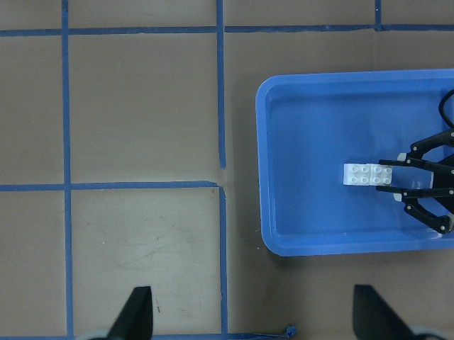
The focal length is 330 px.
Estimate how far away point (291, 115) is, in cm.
51.1
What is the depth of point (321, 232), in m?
0.51
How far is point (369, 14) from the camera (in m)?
0.51
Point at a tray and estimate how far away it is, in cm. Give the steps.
Position in the image: (322, 122)
Edges: (354, 73), (361, 252)
Span in the image = √((361 - 354)² + (252 - 73)²) = 179 px
Physical span ≈ 26.2 cm
Distance = focal length · physical span / span in the image = 330 · 26.2 / 179 = 48.3 cm
